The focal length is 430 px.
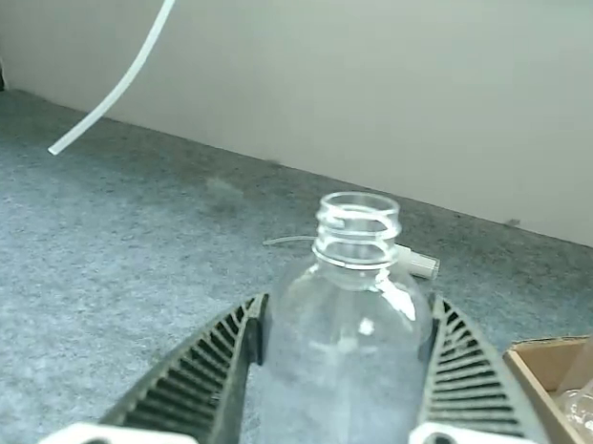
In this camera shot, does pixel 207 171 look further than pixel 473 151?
Yes

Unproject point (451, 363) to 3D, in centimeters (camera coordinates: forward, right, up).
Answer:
(10.0, 3.6, -3.3)

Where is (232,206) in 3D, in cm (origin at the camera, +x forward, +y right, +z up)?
(42.3, -6.3, 1.5)

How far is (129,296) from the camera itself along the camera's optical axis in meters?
0.30

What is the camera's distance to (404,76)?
415 millimetres

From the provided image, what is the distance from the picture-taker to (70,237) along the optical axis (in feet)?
1.18

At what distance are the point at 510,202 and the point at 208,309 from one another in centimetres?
31.2

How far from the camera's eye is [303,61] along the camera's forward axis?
45.2 cm

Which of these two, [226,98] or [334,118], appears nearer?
[334,118]

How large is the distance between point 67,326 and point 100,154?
0.28m

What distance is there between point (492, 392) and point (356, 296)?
0.04 metres

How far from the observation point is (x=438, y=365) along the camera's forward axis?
0.329 feet

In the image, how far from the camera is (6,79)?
0.67 meters

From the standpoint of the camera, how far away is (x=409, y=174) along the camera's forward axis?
456mm

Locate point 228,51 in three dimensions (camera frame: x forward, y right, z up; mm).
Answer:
(484, -75, 191)

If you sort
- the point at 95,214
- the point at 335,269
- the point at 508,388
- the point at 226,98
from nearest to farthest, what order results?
the point at 508,388, the point at 335,269, the point at 95,214, the point at 226,98

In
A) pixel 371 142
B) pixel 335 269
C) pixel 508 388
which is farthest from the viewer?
pixel 371 142

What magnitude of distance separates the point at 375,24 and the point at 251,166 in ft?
0.67

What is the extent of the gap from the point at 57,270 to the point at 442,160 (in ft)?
1.17

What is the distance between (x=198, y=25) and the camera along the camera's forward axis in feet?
1.59

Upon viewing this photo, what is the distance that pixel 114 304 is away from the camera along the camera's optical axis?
29.7 cm

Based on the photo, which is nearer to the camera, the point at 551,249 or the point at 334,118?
the point at 551,249

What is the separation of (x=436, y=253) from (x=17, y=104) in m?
0.60
